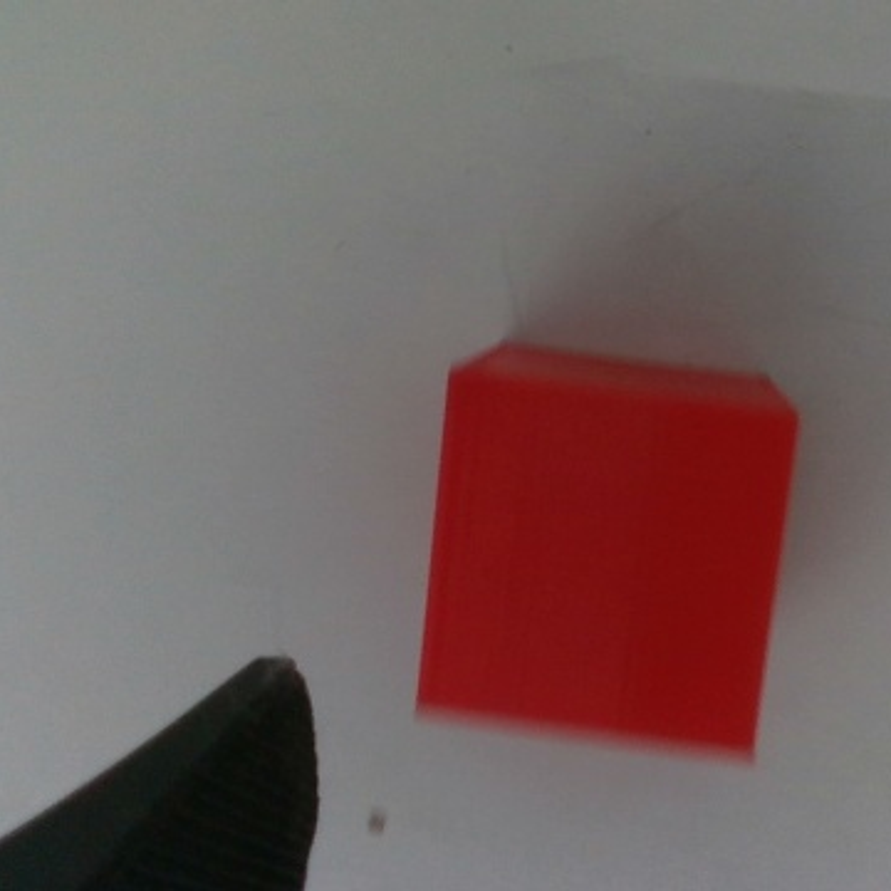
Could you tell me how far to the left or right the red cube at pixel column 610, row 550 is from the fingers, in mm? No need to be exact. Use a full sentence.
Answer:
For the fingers to line up with the red cube at pixel column 610, row 550, the hand should shift 4 mm to the left.
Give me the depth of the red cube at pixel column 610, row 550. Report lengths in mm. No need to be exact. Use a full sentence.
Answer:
The red cube at pixel column 610, row 550 appears at a camera distance of 163 mm.
